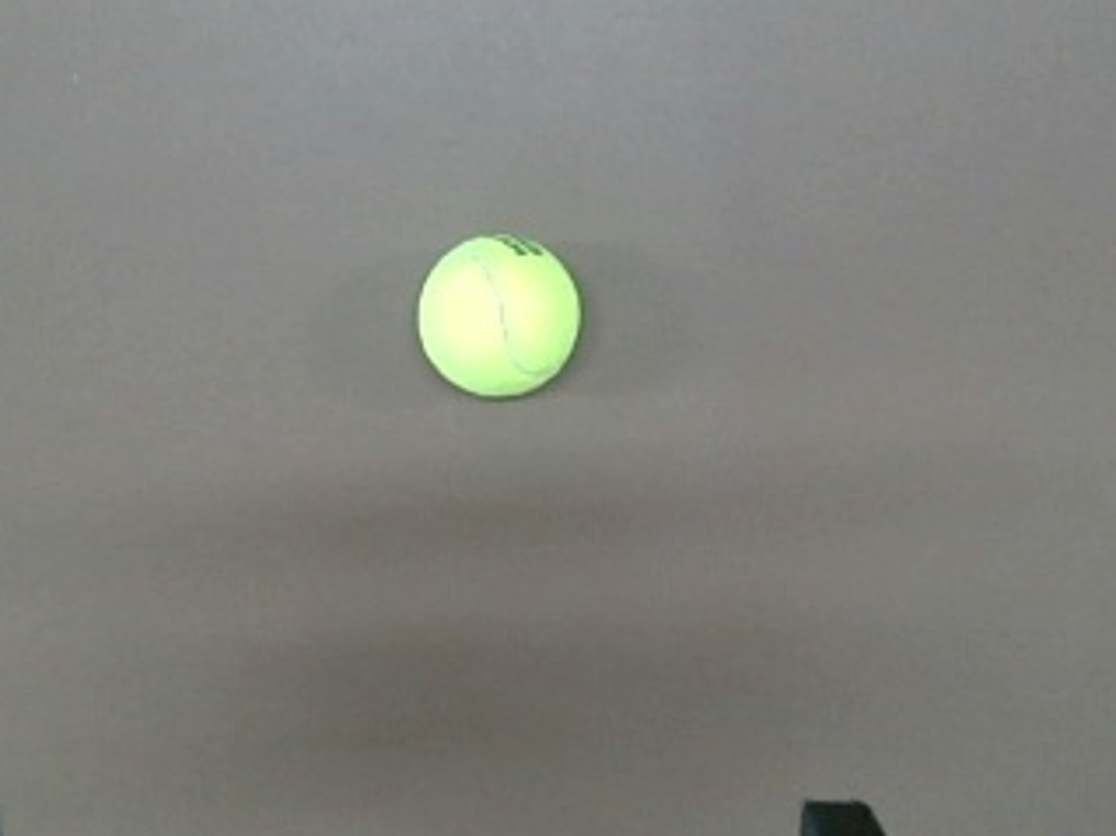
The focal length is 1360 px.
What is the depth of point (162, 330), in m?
0.592
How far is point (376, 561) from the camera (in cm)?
60.1
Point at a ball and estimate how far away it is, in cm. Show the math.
Location: (498, 316)
Endpoints: (418, 316), (582, 316)
Size in pixels = 582 - 418 = 164 px
Actual size: about 6.6 cm
Distance = focal length * actual size / size in pixels = 1360 * 6.6 / 164 = 54.7 cm
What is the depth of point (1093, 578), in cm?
59.1
